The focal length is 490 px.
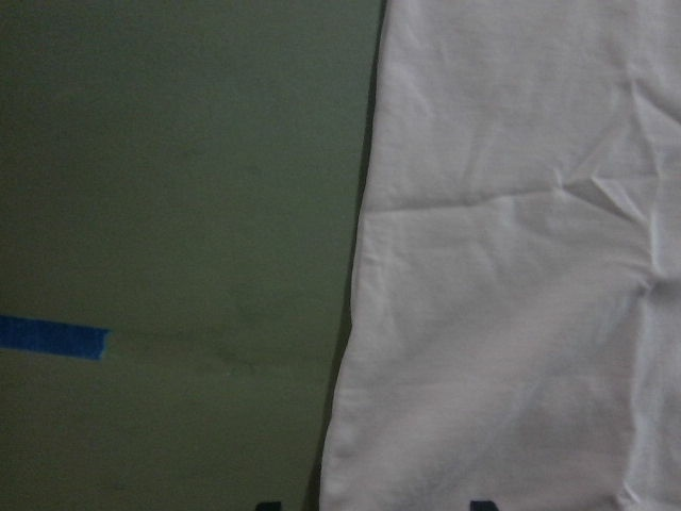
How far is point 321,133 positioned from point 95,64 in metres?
0.075

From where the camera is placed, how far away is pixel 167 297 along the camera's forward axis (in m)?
0.157

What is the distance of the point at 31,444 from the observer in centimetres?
15.2

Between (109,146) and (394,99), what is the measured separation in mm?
93

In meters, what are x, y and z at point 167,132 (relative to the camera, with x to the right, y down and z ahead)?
(-0.055, -0.040, 0.158)

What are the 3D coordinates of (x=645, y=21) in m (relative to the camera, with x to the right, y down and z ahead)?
(0.109, -0.085, 0.177)

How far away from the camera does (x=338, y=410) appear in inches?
6.31

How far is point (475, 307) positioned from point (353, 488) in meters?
0.071

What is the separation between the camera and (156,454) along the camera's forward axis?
6.13 inches

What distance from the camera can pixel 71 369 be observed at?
0.154m

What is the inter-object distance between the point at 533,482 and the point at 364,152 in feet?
0.410

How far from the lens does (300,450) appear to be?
6.31 inches

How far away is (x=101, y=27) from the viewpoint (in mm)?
157

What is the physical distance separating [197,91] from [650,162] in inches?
6.23

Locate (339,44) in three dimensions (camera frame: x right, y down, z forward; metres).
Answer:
(0.000, -0.072, 0.165)

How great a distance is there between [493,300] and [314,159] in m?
0.076

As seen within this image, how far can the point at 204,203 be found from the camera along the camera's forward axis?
15.9cm

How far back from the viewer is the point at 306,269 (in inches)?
6.38
